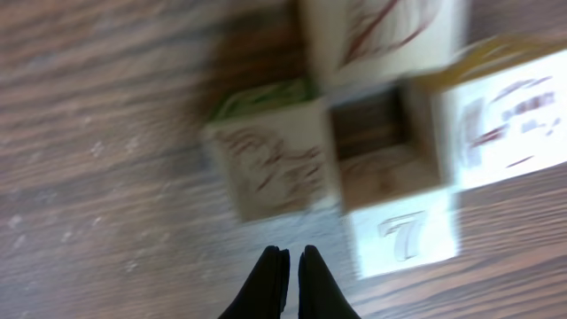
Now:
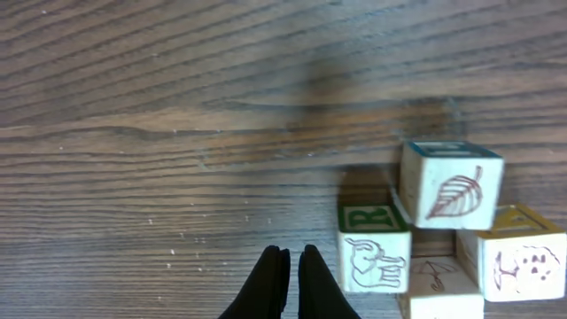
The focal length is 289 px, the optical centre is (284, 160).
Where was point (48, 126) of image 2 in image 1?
out of view
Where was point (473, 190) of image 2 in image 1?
out of view
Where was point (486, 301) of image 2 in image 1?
[455, 194]
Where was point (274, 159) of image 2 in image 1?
[99, 34]
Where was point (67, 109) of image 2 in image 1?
out of view
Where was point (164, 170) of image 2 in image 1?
out of view
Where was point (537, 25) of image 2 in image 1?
out of view
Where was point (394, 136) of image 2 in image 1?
out of view
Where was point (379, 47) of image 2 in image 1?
out of view
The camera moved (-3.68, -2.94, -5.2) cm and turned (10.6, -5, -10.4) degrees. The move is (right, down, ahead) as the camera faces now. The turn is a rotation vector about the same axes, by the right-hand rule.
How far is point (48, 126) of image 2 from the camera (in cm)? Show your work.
Same point in image 1: out of view, so can't triangulate
Depth ≈ 16.1 cm
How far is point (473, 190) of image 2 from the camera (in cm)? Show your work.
Same point in image 1: out of view, so can't triangulate
Depth ≈ 11.0 cm
